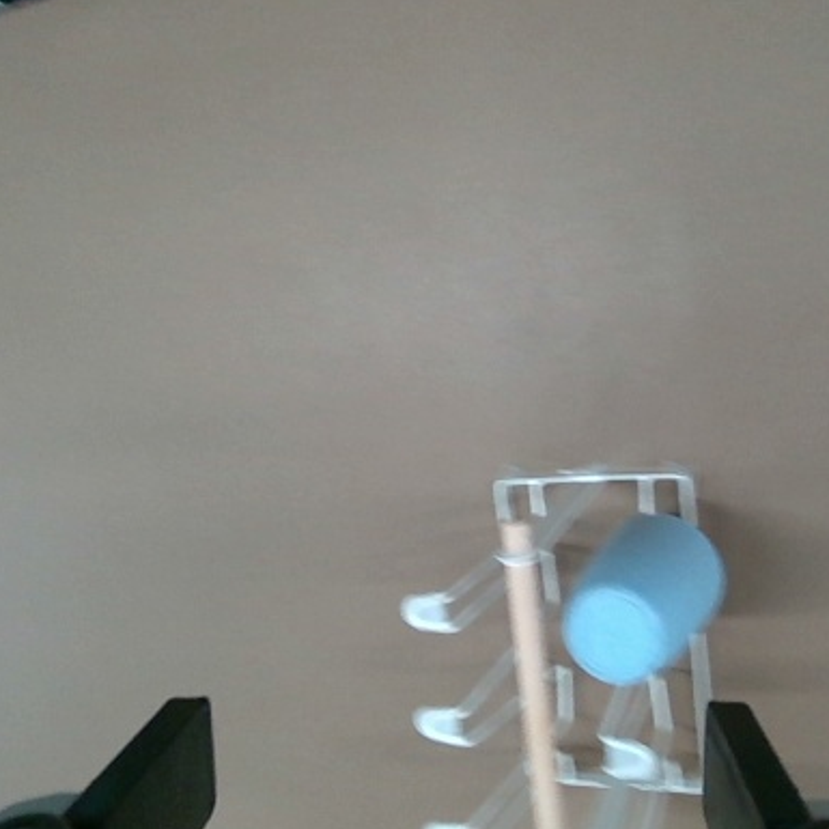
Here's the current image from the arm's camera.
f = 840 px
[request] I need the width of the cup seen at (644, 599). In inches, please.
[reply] That'd be about 2.6 inches.
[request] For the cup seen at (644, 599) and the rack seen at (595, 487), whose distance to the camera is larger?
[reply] The rack is the more distant one.
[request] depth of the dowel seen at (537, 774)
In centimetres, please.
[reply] 43.1 centimetres, roughly.
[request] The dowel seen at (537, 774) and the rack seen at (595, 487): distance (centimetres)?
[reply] My estimate is 20.8 centimetres.
